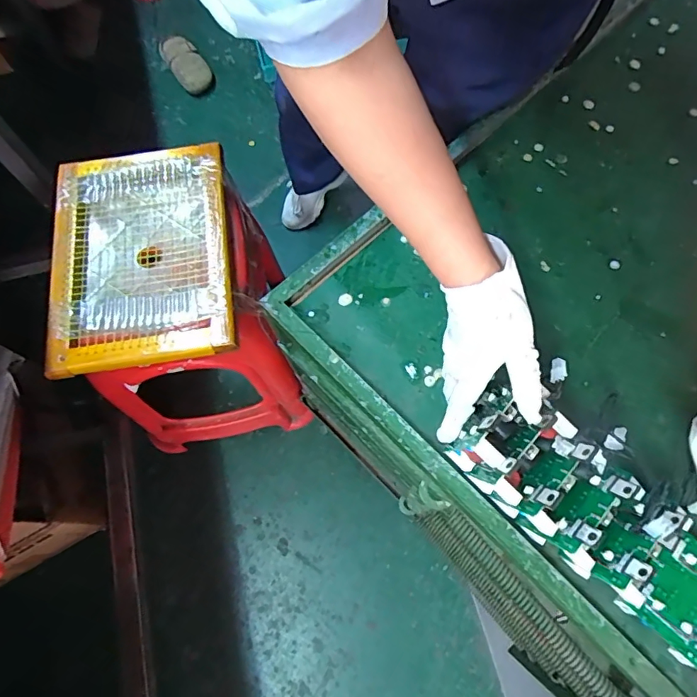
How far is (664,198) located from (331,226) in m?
0.847

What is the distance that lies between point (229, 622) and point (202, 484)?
10.96 inches

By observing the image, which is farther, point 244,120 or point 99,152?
point 99,152

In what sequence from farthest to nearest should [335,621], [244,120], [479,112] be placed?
[244,120]
[335,621]
[479,112]

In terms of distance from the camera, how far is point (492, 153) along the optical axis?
24.27 inches

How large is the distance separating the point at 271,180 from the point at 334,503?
869mm

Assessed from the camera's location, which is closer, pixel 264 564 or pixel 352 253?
pixel 352 253

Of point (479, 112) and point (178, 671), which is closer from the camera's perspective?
point (479, 112)

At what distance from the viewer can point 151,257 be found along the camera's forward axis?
69.2 cm

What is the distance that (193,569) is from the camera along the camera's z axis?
997mm

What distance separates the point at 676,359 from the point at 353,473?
675 mm

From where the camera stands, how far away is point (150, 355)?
644mm

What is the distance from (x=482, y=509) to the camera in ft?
1.469

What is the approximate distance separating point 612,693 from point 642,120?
0.644 m

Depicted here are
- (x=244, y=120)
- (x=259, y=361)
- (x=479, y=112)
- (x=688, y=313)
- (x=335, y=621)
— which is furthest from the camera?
(x=244, y=120)

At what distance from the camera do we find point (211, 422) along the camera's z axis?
928mm

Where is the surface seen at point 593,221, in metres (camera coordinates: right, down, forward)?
(0.288, -0.150, 0.572)

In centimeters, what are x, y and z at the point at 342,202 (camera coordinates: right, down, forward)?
(-1.6, -38.8, 130.1)

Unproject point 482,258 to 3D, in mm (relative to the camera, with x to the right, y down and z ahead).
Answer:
(102, -69, 373)

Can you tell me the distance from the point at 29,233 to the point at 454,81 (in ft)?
2.721

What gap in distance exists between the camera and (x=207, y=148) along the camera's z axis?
2.462ft

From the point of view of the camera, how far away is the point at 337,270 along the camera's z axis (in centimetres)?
55.3

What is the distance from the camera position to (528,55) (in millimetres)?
534
